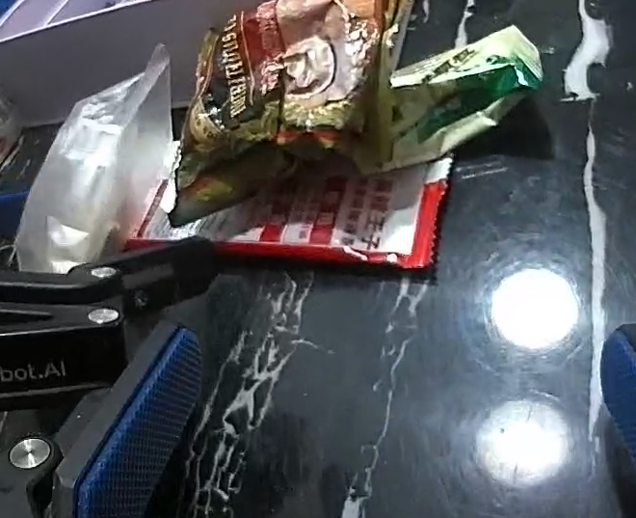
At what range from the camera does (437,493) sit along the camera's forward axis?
13.6cm

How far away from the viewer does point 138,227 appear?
20.0 centimetres

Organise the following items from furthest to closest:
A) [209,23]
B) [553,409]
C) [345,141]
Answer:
1. [209,23]
2. [345,141]
3. [553,409]

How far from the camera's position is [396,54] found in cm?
16.3

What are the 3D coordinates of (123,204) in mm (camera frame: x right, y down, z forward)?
(-63, -16, 184)

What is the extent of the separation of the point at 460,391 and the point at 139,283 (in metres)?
0.092

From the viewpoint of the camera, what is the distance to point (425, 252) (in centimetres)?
17.1

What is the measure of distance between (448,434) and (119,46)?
21.0 centimetres

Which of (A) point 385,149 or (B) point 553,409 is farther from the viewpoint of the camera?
(A) point 385,149

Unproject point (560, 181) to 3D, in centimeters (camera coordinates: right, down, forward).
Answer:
(7.6, -2.3, 17.3)

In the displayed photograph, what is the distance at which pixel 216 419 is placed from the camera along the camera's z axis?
0.170 metres

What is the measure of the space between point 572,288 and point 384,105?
0.074m

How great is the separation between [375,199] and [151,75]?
0.085 m

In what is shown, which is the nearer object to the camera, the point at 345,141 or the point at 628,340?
the point at 628,340

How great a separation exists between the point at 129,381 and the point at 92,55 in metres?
0.201

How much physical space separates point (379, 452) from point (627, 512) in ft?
0.209

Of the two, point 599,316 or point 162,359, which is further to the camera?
point 599,316

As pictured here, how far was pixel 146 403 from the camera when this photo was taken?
103 millimetres

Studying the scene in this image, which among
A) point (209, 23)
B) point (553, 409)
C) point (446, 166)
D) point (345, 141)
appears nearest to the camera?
point (553, 409)

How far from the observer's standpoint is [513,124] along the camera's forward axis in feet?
0.634

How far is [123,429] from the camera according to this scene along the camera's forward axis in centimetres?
9.3

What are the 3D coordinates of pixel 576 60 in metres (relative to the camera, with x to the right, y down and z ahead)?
(0.098, -0.074, 0.200)

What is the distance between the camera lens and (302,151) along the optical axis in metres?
0.168
